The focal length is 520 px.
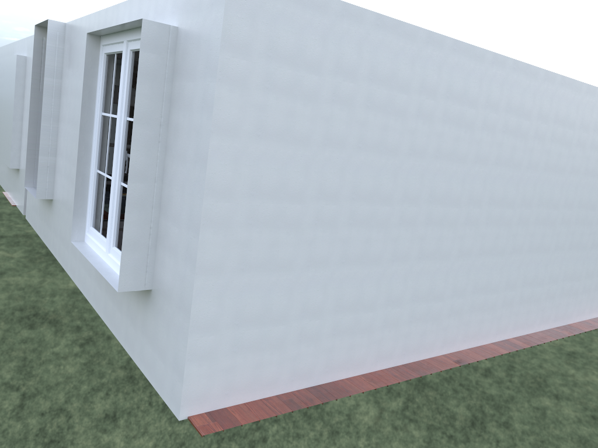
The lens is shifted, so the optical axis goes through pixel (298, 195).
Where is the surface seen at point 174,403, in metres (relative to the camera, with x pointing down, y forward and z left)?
(1.45, 3.60, 0.87)

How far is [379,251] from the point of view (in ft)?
14.4

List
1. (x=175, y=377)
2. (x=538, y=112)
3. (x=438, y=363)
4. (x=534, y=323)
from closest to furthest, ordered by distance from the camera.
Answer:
(x=175, y=377) < (x=438, y=363) < (x=538, y=112) < (x=534, y=323)

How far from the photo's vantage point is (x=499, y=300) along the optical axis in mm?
5656

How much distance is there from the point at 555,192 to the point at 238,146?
4.20 metres

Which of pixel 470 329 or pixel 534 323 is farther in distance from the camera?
pixel 534 323

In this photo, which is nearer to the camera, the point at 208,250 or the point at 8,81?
the point at 208,250

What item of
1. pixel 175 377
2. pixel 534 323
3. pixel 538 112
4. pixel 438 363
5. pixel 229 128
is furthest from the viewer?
pixel 534 323

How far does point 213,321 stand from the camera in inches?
140

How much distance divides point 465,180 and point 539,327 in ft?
8.62

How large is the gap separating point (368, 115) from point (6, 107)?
844 centimetres

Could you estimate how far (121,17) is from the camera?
15.8 feet

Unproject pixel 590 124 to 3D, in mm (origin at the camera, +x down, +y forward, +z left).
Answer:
(-839, 6142, -3465)

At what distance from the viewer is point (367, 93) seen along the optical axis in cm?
399

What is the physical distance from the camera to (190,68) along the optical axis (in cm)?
355

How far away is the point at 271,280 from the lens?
12.4ft

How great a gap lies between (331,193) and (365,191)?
354mm

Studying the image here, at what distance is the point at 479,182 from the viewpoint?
5053 mm

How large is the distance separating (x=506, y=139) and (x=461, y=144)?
0.71 meters

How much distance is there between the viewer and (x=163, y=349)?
12.4 feet

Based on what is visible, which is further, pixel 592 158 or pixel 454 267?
pixel 592 158

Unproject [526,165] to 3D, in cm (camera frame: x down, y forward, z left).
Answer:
(-31, 549, -242)

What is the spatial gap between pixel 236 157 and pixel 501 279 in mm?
3595
